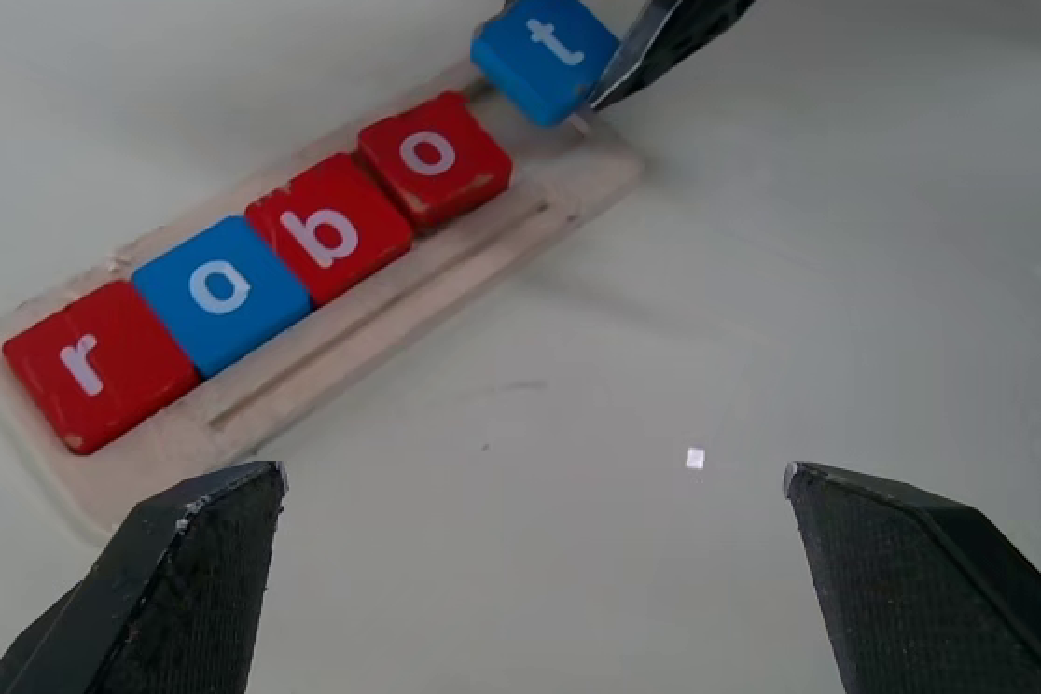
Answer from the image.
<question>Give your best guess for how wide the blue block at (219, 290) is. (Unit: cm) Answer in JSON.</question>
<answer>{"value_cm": 2.9}</answer>
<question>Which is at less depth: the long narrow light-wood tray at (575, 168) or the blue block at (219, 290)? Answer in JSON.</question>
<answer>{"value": "blue block"}</answer>
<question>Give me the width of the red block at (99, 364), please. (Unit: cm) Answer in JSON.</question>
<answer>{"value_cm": 3.0}</answer>
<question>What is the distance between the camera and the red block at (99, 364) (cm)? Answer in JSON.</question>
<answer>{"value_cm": 15.5}</answer>
